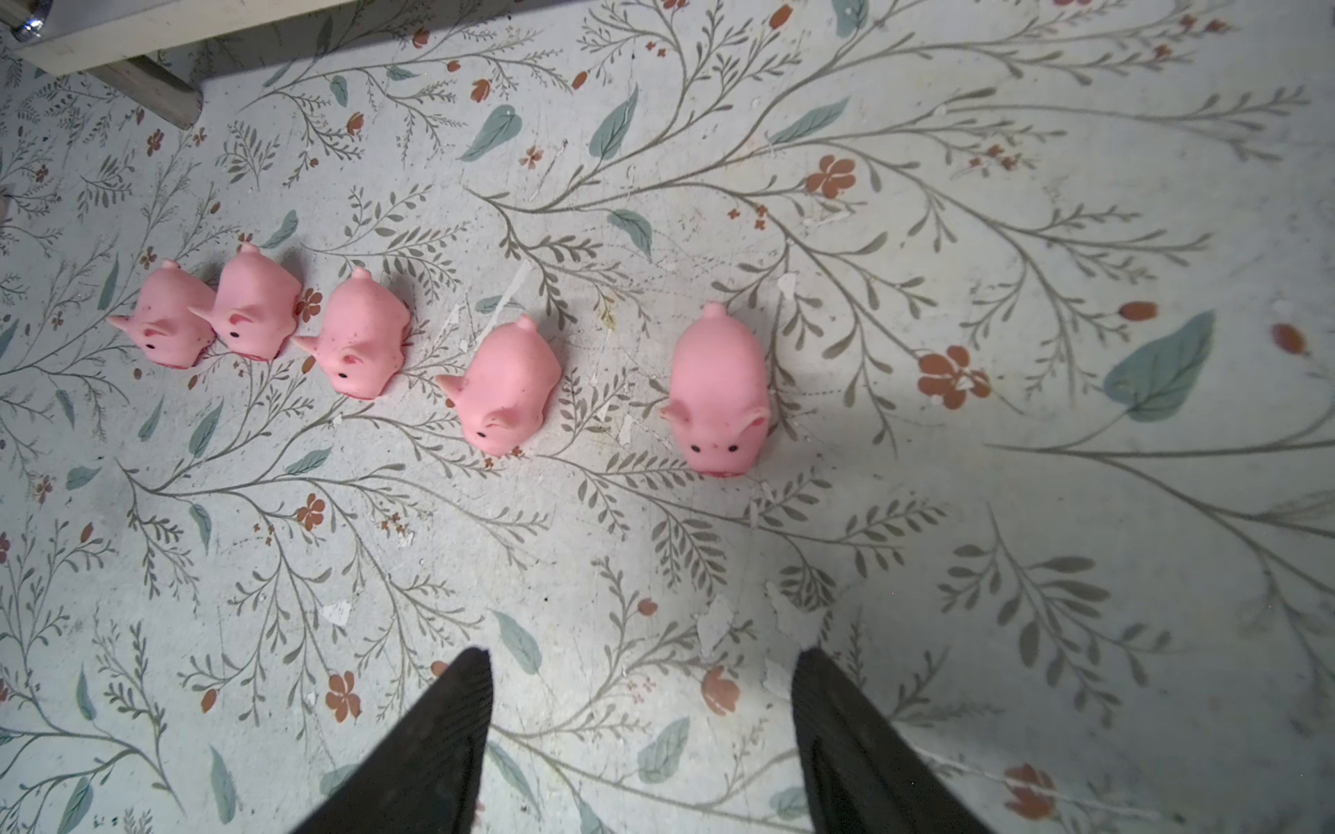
Which one is closer to the lens, the placed pig at (252, 314) or the pink pig at (716, 409), in this image?
A) the placed pig
B) the pink pig
Answer:
B)
Before I do anything, I need to know how wide the pink pig at (716, 409) is.
A) 30 mm
B) 45 mm
Answer:
A)
Length of the straight line joining the pink pig at (716, 409) and the placed pig at (252, 314)?
A) 218 mm
B) 455 mm
Answer:
A)
